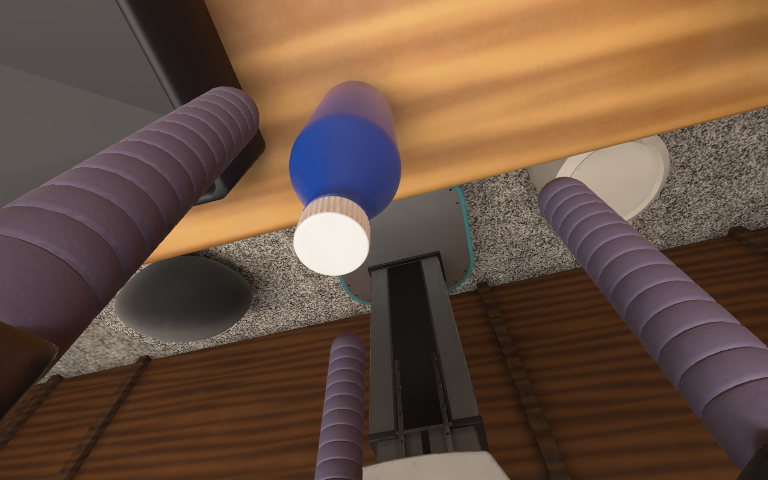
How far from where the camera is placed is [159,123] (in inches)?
2.82

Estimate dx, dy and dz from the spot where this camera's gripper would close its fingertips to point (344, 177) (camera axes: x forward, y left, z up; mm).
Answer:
(30, 19, 26)

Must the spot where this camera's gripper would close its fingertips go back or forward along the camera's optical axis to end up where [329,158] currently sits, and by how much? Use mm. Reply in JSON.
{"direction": "forward", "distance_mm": 37}

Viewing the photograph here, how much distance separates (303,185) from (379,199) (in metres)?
0.04

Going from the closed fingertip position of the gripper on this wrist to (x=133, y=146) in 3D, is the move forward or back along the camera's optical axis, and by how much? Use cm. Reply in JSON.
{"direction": "back", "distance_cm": 8.0}

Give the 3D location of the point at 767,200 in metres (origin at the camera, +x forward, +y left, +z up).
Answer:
(1.454, -1.591, 0.164)

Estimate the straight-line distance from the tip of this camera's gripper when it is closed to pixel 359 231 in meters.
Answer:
0.01

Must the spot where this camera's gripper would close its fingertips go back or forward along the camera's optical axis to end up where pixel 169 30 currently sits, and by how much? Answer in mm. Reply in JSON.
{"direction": "forward", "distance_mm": 81}

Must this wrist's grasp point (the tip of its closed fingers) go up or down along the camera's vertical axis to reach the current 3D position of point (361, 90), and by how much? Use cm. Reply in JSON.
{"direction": "up", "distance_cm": 11.2}

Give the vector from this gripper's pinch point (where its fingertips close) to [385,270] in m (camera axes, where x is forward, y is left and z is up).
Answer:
(1.100, -0.005, -0.112)

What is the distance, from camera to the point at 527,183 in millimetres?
1389

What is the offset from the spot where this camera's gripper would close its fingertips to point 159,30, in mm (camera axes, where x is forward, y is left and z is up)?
(71, 136, 122)

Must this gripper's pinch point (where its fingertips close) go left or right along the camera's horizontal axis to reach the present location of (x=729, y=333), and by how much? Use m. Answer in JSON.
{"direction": "right", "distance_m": 0.064}

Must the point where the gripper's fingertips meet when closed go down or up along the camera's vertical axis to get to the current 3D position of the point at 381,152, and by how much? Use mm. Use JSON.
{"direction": "up", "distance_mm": 44}

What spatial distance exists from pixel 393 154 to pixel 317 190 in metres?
0.06

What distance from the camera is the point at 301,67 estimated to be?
30.8 centimetres

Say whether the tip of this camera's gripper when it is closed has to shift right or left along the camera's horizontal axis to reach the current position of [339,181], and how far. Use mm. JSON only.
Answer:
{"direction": "left", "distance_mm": 21}

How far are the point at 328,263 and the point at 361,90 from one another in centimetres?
17.4

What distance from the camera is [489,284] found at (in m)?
1.66

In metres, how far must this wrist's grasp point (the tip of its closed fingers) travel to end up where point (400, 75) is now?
0.22
